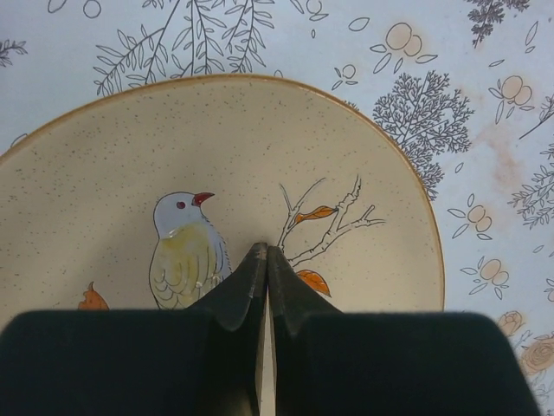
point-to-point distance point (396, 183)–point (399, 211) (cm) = 1.4
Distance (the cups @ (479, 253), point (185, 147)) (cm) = not visible
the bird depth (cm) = 14.8
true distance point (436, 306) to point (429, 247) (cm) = 3.5
